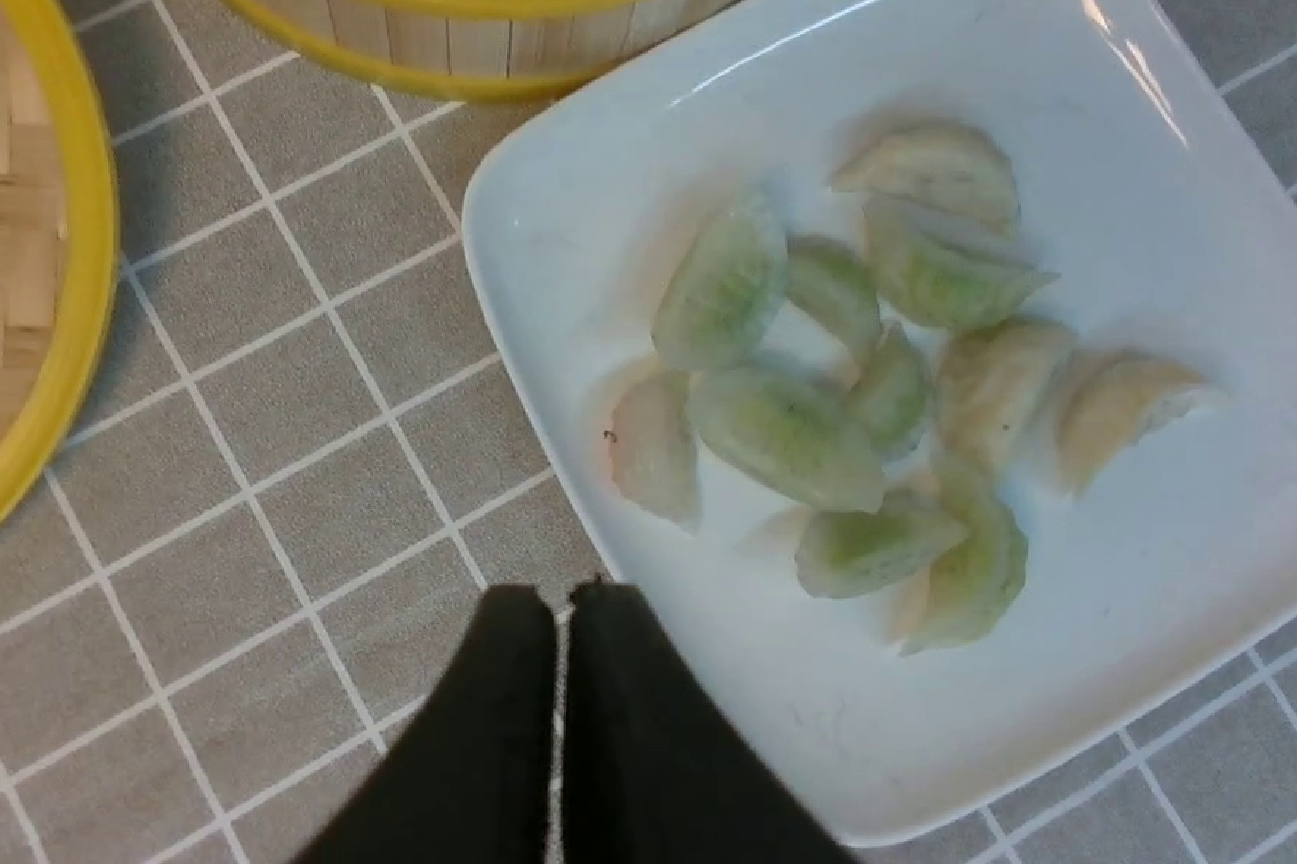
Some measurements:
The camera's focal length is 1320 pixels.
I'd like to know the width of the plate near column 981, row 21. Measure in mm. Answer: around 239 mm
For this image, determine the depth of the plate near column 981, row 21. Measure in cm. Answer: around 42.8 cm
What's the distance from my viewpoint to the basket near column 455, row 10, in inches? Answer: around 14.2 in
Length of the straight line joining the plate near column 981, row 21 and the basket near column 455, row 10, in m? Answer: around 0.180 m
